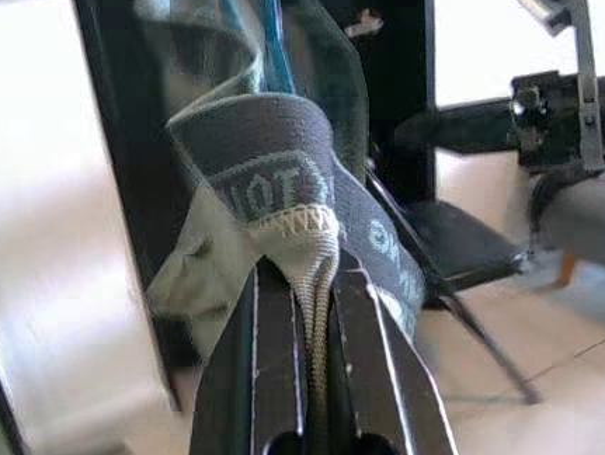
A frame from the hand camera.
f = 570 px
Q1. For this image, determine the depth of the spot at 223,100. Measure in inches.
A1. 4.2 in

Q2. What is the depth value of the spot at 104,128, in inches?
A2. 41.0 in

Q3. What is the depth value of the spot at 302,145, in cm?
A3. 10.2 cm

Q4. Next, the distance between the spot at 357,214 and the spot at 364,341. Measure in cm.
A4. 4.9 cm

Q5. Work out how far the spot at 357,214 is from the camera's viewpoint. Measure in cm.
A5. 12.3 cm

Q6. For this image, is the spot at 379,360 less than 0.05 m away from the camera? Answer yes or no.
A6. No

